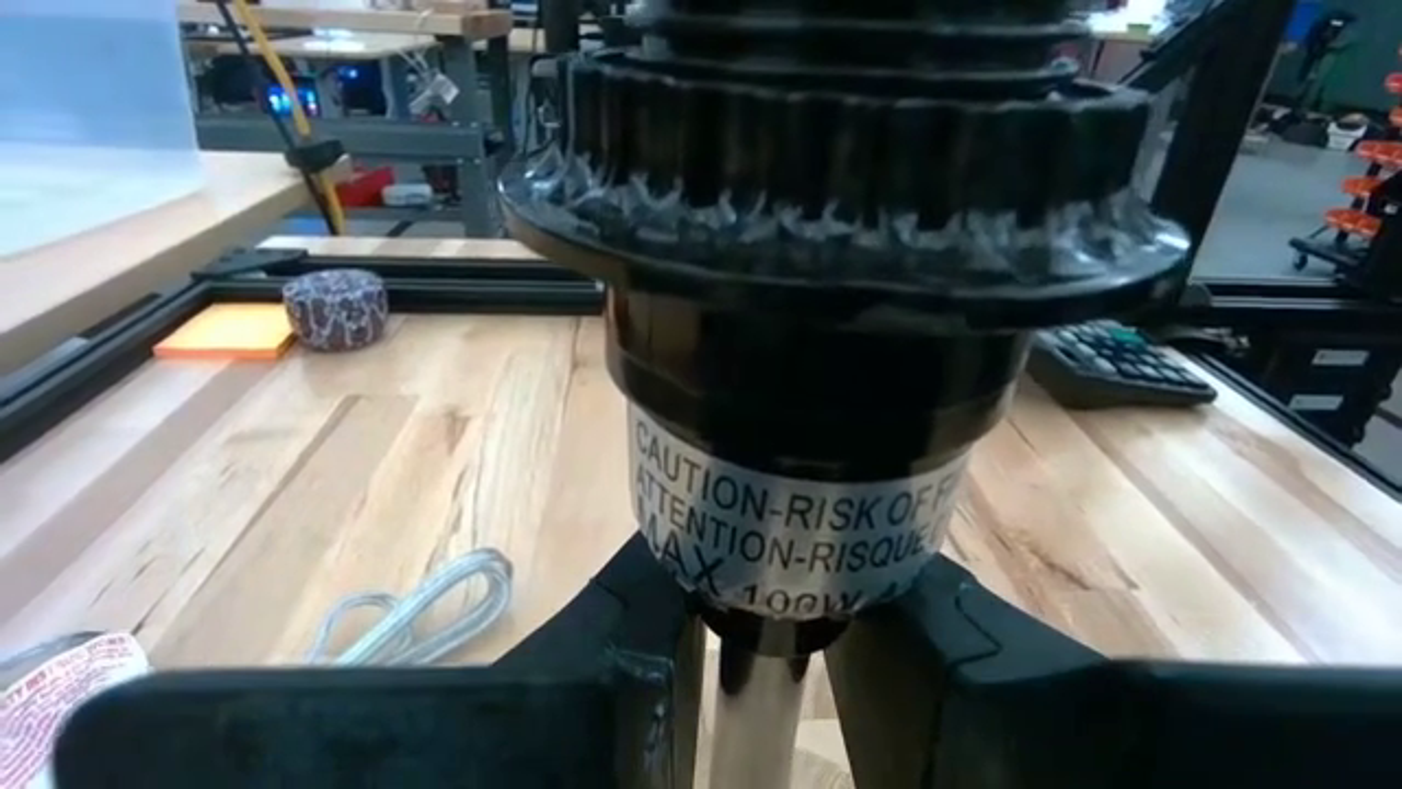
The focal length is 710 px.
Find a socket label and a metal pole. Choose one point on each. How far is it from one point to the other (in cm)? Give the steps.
Socket label: pixel (796, 549), depth ≈ 6.5 cm
Metal pole: pixel (761, 680), depth ≈ 8.1 cm
Difference across the image ≈ 1.8 cm
Depth difference = 8.1 − 6.5 = 1.6 cm
Distance = √(difference across the image² + depth difference²) = √(1.8² + 1.6²) = 2.4 cm
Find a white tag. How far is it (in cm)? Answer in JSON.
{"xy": [104, 660], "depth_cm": 22.7}
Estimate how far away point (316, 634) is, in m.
0.241
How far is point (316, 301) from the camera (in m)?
0.422
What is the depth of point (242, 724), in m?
0.036
